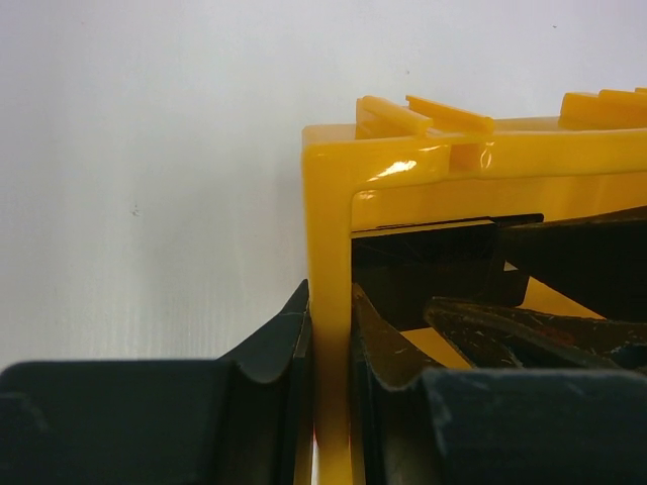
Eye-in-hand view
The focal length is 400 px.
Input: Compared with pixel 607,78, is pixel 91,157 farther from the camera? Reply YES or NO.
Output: NO
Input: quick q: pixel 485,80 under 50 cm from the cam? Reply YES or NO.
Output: YES
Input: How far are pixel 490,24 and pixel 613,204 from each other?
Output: 17.2 cm
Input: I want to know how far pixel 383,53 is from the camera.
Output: 26.2 cm
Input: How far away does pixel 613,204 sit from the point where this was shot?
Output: 19.1 cm
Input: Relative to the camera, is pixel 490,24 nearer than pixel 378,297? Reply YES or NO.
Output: NO
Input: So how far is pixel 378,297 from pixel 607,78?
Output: 27.8 cm
